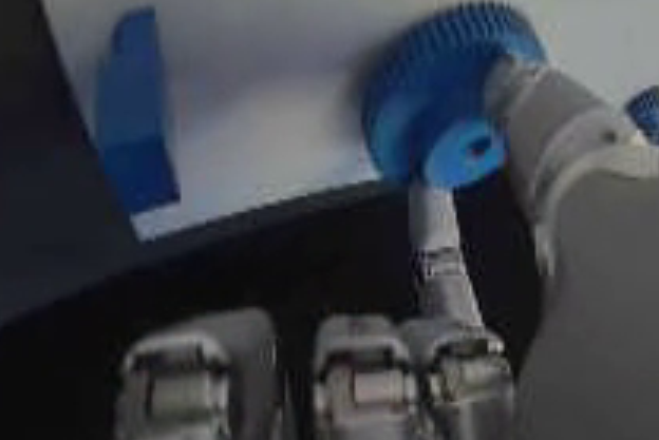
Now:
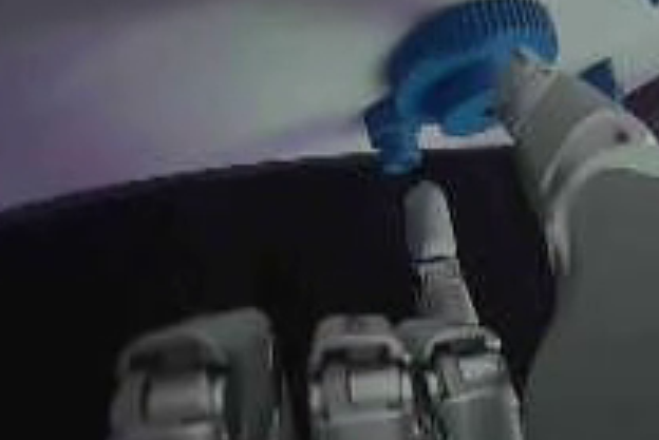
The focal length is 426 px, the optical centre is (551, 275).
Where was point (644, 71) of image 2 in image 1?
out of view
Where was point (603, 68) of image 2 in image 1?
out of view
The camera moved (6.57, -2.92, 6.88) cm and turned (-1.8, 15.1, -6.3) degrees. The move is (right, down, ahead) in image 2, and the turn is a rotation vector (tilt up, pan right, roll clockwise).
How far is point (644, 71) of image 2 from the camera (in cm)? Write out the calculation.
In image 1: out of view, so can't triangulate
Depth: about 23.7 cm
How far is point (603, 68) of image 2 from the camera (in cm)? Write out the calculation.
In image 1: out of view, so can't triangulate
Depth: about 19.9 cm
